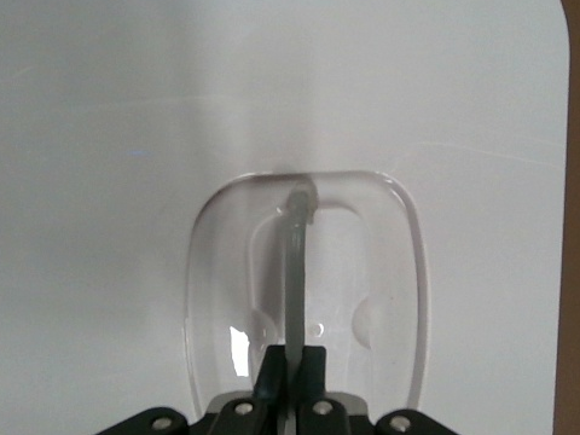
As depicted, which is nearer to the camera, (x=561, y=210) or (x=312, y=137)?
(x=312, y=137)

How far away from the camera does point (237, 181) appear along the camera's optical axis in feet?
0.538

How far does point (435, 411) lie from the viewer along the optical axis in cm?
19.9

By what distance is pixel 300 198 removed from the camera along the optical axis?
0.552 feet

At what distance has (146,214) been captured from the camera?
164 millimetres

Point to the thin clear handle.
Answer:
[295, 270]

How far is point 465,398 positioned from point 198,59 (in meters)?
0.175

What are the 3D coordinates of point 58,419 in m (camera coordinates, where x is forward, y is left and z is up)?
(0.171, 0.081, -0.071)

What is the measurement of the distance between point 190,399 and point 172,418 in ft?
0.199

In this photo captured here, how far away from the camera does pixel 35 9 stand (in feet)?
0.490

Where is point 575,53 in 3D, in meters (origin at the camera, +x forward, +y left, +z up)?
(0.351, -0.225, 0.129)

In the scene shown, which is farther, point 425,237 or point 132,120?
point 425,237

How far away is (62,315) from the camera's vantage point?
0.542 ft

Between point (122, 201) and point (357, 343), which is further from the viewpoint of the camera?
point (357, 343)

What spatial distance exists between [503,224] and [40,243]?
0.174 meters

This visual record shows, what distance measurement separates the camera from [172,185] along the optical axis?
0.163m

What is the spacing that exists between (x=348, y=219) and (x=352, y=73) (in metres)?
0.054

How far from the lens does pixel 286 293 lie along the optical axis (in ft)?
0.528

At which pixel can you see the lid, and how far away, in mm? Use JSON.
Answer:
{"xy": [79, 161], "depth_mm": 158}
